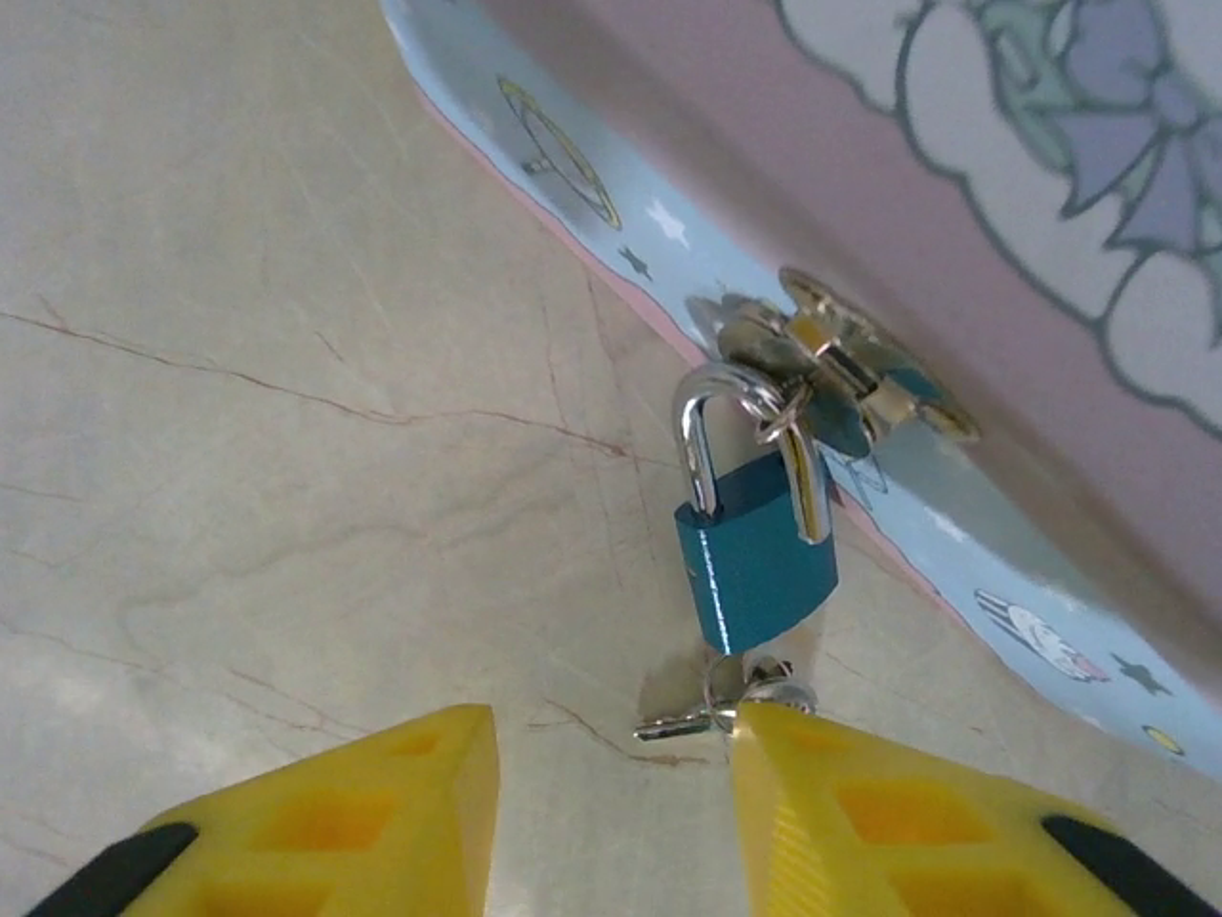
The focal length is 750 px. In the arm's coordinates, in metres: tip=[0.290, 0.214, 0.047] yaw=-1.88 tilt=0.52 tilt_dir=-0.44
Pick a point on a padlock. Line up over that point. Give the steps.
Padlock: at (757, 556)
Where the gripper would land: (598, 678)
Gap right in the image ≈ 0.024 m
Gap up in the image ≈ 0.021 m
Image right, in the arm's axes = (cos(yaw), sin(yaw)) = (cos(-1.88), sin(-1.88)) = (-0.304, -0.953)
Image up, in the arm's axes = (-sin(yaw), cos(yaw)) = (0.953, -0.304)
Move = gap right · image right + gap up · image up = 0.024 · (-0.304, -0.953) + 0.021 · (0.953, -0.304) = (0.013, -0.029) m
Goal = tip + move = (0.290, 0.214) + (0.013, -0.029) = (0.303, 0.185) m
Distance to move = √(0.013² + (-0.029)²) = 0.032 m
Lined up before moving (within 0.02 m)? 0.032 ≥ 0.02, so no
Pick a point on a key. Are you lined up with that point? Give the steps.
Key: at (718, 711)
Where the gripper would land: (598, 678)
Gap right in the image ≈ 0.021 m
Gap up in the image ≈ -0.006 m
Image right, in the arm's axes = (cos(yaw), sin(yaw)) = (cos(-1.88), sin(-1.88)) = (-0.304, -0.953)
Image up, in the arm's axes = (-sin(yaw), cos(yaw)) = (0.953, -0.304)
Move = gap right · image right + gap up · image up = 0.021 · (-0.304, -0.953) + (-0.006) · (0.953, -0.304) = (-0.012, -0.018) m
Goal = tip + move = (0.290, 0.214) + (-0.012, -0.018) = (0.278, 0.196) m
Distance to move = √((-0.012)² + (-0.018)²) = 0.022 m
Lined up (within 0.02 m)? 0.022 ≥ 0.02, so no
